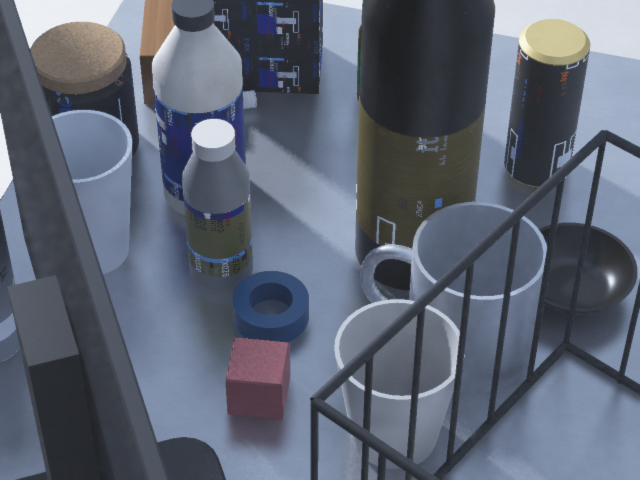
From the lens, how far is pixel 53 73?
1181mm

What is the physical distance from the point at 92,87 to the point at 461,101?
304 mm

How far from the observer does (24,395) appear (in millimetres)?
1097

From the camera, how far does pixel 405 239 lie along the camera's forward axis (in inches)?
44.42

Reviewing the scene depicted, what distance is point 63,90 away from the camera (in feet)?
3.882

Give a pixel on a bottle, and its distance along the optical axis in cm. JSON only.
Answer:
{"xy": [194, 89], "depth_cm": 112.6}

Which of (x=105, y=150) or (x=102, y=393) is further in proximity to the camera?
(x=105, y=150)

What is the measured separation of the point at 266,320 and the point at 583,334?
0.759 feet

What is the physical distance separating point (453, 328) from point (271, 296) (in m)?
0.185

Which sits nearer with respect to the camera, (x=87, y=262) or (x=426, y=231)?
(x=87, y=262)

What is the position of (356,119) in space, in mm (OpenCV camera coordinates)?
(30, -100, 1300)

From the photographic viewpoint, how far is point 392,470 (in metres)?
1.054

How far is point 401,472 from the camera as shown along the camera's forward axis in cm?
105.3

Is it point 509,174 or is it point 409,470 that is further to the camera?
point 509,174

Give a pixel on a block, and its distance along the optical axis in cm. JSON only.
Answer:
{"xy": [258, 378], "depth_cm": 105.9}

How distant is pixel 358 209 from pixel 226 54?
14.9cm

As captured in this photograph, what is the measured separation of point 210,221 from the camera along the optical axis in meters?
1.114

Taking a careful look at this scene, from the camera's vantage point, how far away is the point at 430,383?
1.065m

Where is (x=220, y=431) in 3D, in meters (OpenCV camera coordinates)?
(-0.069, 0.132, 1.076)
